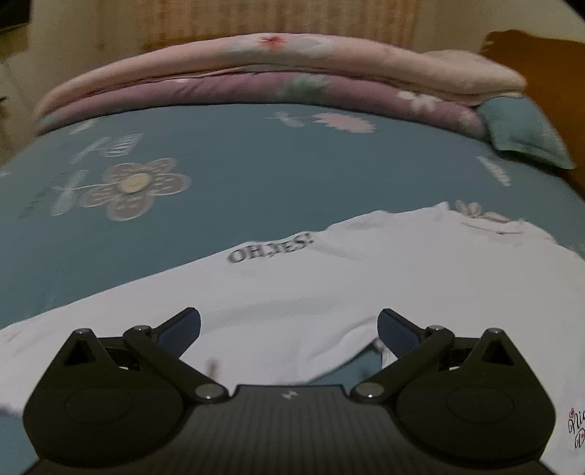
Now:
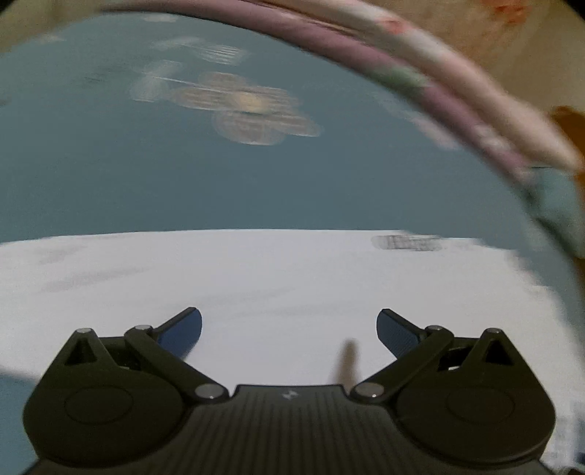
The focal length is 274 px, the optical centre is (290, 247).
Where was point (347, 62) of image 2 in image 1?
[247, 97]
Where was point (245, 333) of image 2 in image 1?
hidden
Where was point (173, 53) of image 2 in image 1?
[85, 161]
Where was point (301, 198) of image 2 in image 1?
[170, 247]
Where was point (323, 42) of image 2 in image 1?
[219, 90]
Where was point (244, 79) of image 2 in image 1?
[140, 161]
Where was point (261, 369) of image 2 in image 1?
hidden
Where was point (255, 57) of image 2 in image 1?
[155, 134]
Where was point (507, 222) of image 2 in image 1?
[462, 172]
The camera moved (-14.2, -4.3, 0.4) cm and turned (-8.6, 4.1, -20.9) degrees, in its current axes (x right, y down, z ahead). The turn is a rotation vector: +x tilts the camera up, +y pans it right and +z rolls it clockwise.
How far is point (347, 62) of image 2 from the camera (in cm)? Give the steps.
Same point in image 1: (247, 97)
Lens distortion: too large to triangulate
Depth ≈ 59.6 cm
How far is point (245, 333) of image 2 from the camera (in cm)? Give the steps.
Same point in image 1: hidden, so can't triangulate
Depth ≈ 16.2 cm
